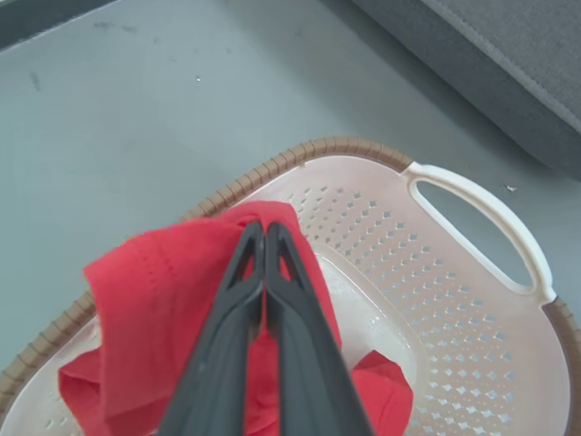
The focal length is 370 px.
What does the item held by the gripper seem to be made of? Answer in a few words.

Soft fabric

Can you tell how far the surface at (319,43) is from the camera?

Somewhere near 0.480 m.

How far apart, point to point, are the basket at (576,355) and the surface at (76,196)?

Roughly 0.410 m in a straight line.

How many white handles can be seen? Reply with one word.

One

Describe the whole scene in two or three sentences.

A dark gripper is holding a piece of red cloth over a white plastic laundry basket with a perforated side and a tan woven-looking rim. More red cloth lies in the basket, which stands on a grey floor. Part of a dark grey piece of upholstered furniture shows in the top right corner.

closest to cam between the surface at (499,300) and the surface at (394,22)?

The surface at (499,300), by the look of it.

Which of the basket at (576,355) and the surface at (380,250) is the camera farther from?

I'd go with the surface at (380,250).

